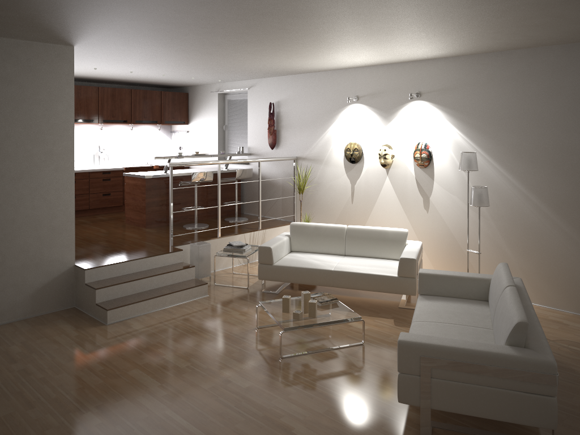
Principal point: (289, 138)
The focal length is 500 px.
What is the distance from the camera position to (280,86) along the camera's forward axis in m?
8.10

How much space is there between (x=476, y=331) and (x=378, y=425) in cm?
104

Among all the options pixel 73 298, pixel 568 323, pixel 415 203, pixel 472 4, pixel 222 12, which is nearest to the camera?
pixel 472 4

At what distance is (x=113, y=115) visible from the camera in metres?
8.78

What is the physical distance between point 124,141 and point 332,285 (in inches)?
228

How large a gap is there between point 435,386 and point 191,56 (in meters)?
4.45

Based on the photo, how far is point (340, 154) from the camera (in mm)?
7251

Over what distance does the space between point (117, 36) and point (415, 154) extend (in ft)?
12.5

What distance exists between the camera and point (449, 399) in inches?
118

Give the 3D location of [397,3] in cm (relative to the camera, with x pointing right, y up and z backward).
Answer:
(77, 97, -356)

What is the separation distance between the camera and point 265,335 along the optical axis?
4583mm

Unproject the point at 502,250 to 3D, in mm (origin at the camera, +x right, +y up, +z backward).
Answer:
(2419, -1279, -5641)

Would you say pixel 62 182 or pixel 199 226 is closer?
pixel 62 182

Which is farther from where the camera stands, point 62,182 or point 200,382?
point 62,182

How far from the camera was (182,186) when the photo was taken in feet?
25.7

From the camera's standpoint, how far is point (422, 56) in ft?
19.8

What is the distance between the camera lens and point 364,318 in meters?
5.00

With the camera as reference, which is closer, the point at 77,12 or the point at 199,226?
the point at 77,12

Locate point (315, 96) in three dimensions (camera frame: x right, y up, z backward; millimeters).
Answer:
(394, 644, -7580)

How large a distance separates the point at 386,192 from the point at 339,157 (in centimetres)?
92

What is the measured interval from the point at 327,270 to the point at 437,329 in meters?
1.86

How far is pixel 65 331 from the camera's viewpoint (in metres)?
4.68

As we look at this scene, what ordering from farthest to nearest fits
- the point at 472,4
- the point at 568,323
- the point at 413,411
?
the point at 568,323 → the point at 472,4 → the point at 413,411
